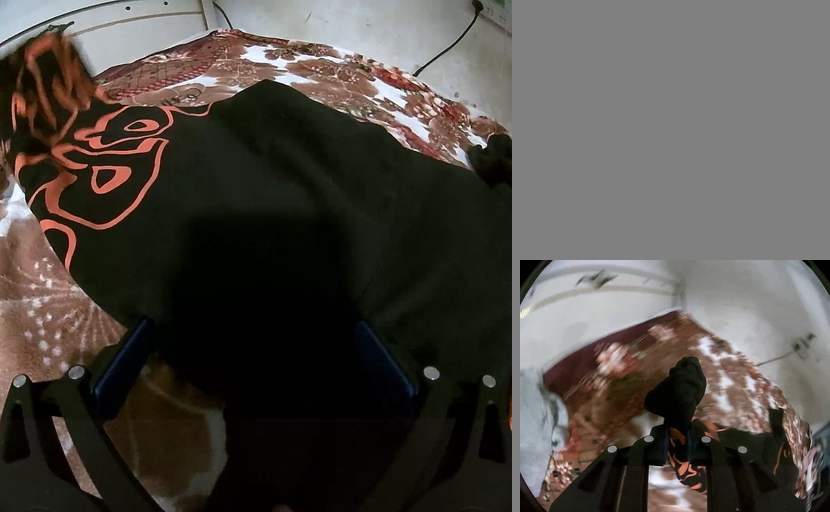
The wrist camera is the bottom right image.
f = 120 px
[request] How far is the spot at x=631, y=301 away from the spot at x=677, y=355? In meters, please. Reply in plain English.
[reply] The distance of the spot at x=631, y=301 from the spot at x=677, y=355 is about 0.309 m.
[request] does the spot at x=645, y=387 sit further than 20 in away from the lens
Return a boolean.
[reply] False
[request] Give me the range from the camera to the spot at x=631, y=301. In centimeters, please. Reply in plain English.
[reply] The depth of the spot at x=631, y=301 is 36.7 cm.
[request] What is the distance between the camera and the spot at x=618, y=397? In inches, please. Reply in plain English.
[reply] In camera coordinates, the spot at x=618, y=397 has a depth of 9.0 in.
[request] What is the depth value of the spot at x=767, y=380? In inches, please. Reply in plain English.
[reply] The spot at x=767, y=380 lies at roughly 27.4 in from the camera.
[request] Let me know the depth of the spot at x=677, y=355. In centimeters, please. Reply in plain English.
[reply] Relative to the camera, the spot at x=677, y=355 sits at a depth of 41.9 cm.
